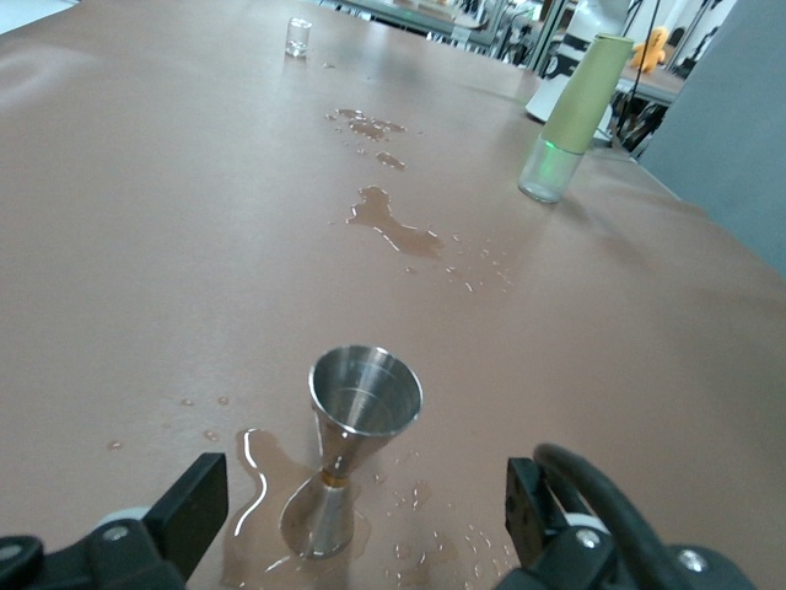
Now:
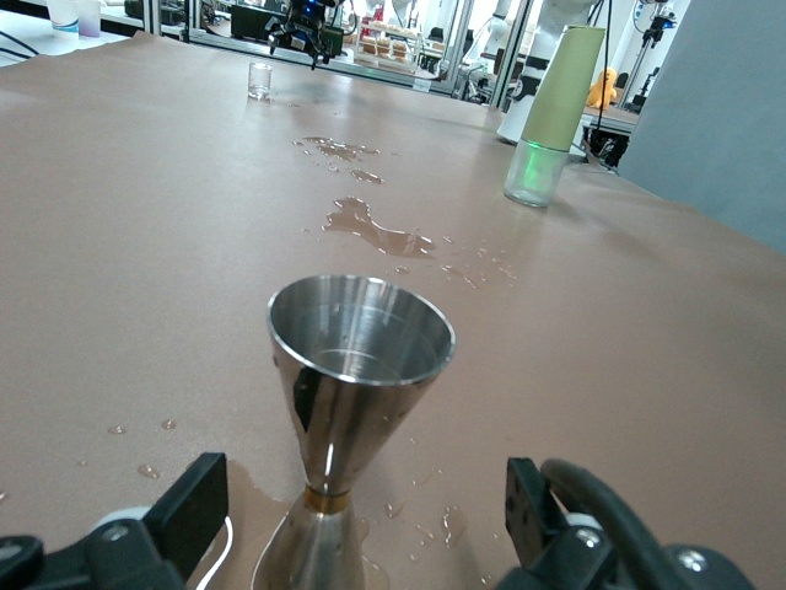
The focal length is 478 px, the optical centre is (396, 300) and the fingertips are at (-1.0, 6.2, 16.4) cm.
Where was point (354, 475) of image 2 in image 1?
[353, 470]
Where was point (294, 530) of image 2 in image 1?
[312, 494]
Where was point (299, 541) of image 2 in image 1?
[315, 502]
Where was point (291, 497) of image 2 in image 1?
[310, 464]
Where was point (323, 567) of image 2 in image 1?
[328, 519]
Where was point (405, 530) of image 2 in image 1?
[386, 495]
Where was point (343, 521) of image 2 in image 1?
[344, 491]
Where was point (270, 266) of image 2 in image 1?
[300, 259]
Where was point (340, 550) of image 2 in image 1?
[340, 509]
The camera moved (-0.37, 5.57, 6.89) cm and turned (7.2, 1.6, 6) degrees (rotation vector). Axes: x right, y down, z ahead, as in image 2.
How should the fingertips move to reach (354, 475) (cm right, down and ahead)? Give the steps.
Match in image 1: (353, 470)
Lens distortion: small
With the camera's turn undone = (353, 470) rotated by (-7.2, -1.6, -6) degrees = (359, 546)
Shift in y = 546 − 475 = 71 px
Pixels from centre = 546 − 300 = 246 px
Depth = (focal length × move down − pixels from centre × move ahead) / shift = (478 × 5.57 − 246 × 6.89) / 71 = (2662.46 − 1694.94) / 71 = 967.52 / 71 = 13.6 cm
Right of the camera = (x − centre x) × depth / focal length = (354 − 396) × 13.6 / 478 = -1.2 cm
Down from the camera = (y − centre y) × depth / focal length = (475 − 300) × 13.6 / 478 = 5.0 cm
Offset = (right, down, depth) − fingertips = (-1.2, 5.0, 13.6) − (-1.0, 6.2, 16.4) = (-0.2, -1.2, -2.8) cm
Would the fingertips close on that exact spot? maybe
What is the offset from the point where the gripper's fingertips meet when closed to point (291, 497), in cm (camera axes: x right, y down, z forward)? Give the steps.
Match in image 1: (310, 464)
Lens distortion: small
With the camera's turn undone = (310, 464) rotated by (-7.2, -1.6, -6) degrees = (313, 545)
Shift in y = 545 − 497 = 48 px
Pixels from centre = 545 − 300 = 245 px
Depth = (focal length × move down − pixels from centre × move ahead) / shift = (478 × 5.57 − 245 × 6.89) / 48 = (2662.46 − 1688.05) / 48 = 974.41 / 48 = 20.3 cm
Right of the camera = (x − centre x) × depth / focal length = (291 − 396) × 20.3 / 478 = -4.5 cm
Down from the camera = (y − centre y) × depth / focal length = (497 − 300) × 20.3 / 478 = 8.4 cm
Offset = (right, down, depth) − fingertips = (-4.5, 8.4, 20.3) − (-1.0, 6.2, 16.4) = (-3.5, 2.2, 3.9) cm
Would the fingertips close on that exact spot? no
